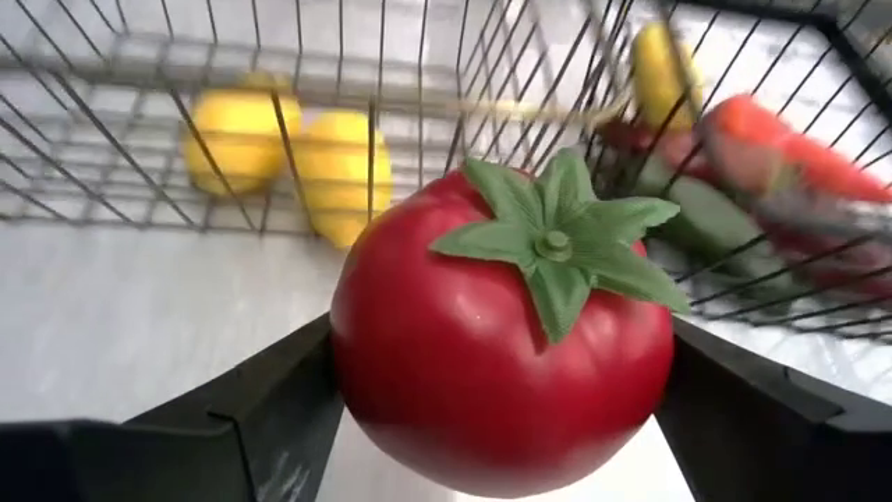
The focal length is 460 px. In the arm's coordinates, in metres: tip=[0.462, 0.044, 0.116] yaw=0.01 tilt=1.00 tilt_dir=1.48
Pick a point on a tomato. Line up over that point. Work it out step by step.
Tomato: pixel (503, 328)
Going straight down, the gripper lands at: (495, 332)
Gap right in the picture ≈ -0.007 m
Gap up in the picture ≈ -0.016 m
Picture right, in the arm's axes = (cos(yaw), sin(yaw)) = (cos(0.01), sin(0.01)) = (1.000, 0.010)
Picture up, in the arm's axes = (-sin(yaw), cos(yaw)) = (-0.010, 1.000)
Move = gap right · picture right + gap up · picture up = -0.007 · (1.000, 0.010) + (-0.016) · (-0.010, 1.000) = (-0.007, -0.016) m
Target = tip + move = (0.462, 0.044) + (-0.007, -0.016) = (0.455, 0.028) m
Distance to move = √((-0.007)² + (-0.016)²) = 0.017 m
Lined up already (within 0.02 m)? 0.017 < 0.02, so yes
